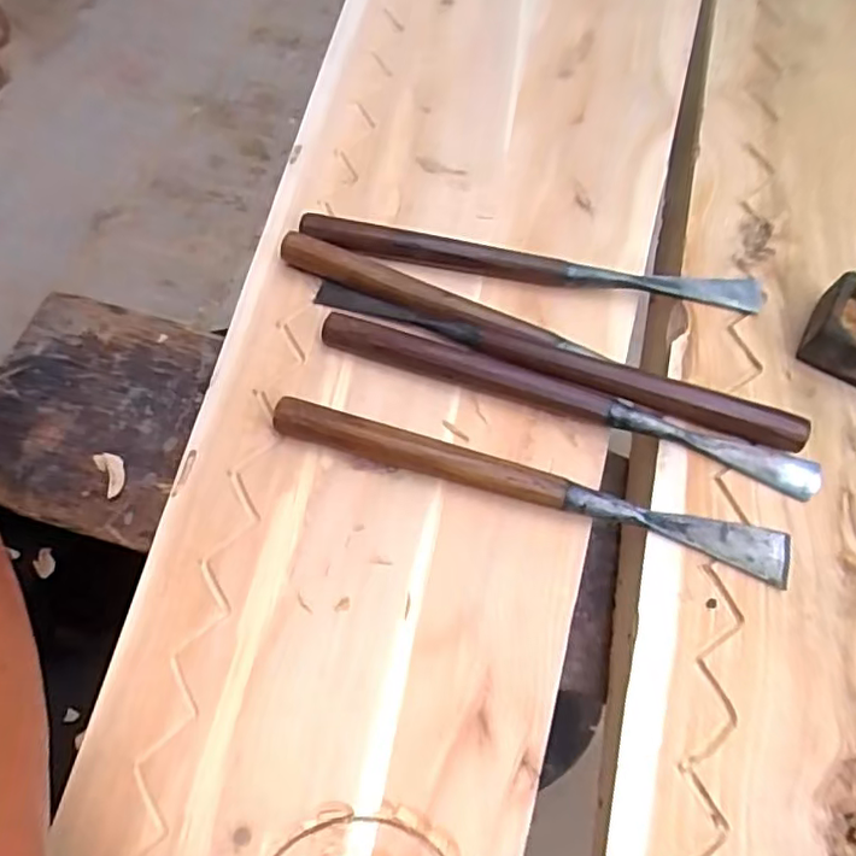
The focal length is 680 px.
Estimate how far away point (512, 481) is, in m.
0.319
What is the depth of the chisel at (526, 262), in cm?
38.3
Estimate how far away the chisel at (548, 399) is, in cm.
34.8
